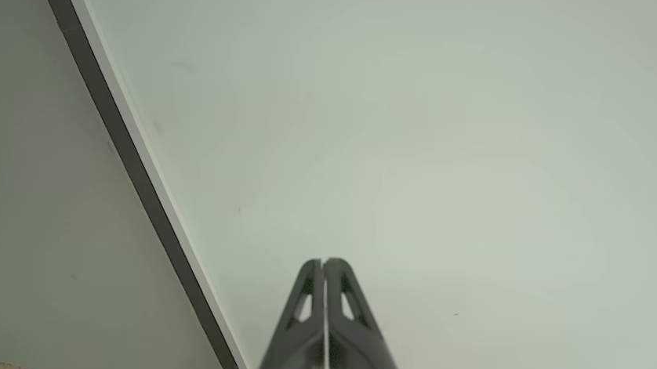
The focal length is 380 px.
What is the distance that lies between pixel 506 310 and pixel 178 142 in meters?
0.753

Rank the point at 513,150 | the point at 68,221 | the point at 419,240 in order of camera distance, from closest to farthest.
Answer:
the point at 68,221 → the point at 513,150 → the point at 419,240

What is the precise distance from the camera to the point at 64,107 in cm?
63.8

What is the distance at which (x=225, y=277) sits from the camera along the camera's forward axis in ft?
2.719

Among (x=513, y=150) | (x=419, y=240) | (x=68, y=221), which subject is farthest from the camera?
(x=419, y=240)

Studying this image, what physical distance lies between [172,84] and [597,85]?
698 millimetres

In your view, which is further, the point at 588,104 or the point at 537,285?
the point at 537,285

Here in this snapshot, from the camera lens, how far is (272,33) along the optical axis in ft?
2.109

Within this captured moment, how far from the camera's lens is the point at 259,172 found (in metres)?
0.730

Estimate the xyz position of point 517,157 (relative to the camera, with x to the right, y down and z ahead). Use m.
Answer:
(0.329, -0.045, 0.681)

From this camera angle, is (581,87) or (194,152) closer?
(581,87)

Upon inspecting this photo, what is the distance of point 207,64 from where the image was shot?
66.7cm

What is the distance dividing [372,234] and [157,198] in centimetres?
43.6

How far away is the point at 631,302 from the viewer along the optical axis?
0.755m

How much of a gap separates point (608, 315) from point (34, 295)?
104.9cm

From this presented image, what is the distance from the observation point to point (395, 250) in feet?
2.517

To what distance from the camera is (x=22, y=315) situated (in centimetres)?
47.3

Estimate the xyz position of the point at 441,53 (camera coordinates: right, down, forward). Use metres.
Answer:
(0.177, -0.203, 0.634)

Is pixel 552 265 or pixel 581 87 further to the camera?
pixel 552 265

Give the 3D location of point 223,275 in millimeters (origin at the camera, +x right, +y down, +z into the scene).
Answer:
(-234, 202, 825)

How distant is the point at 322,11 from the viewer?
627 millimetres

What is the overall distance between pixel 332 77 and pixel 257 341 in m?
0.631

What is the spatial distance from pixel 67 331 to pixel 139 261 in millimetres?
209
